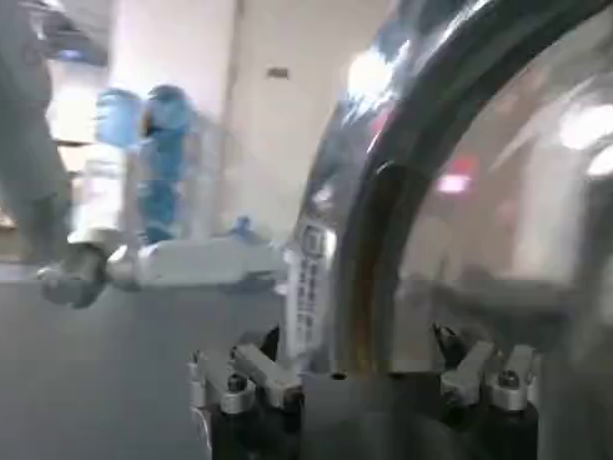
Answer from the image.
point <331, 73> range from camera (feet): 9.7
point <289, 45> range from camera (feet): 9.7
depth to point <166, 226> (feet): 9.0
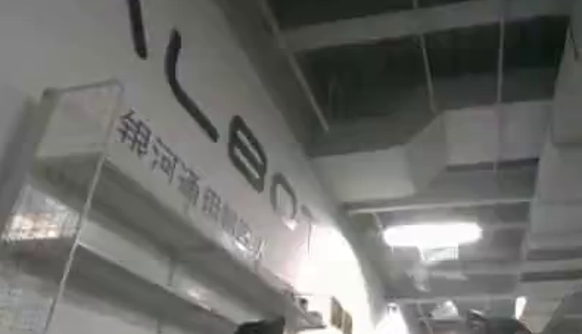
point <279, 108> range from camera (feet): 16.6
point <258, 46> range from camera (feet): 15.3
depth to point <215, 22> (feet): 12.6
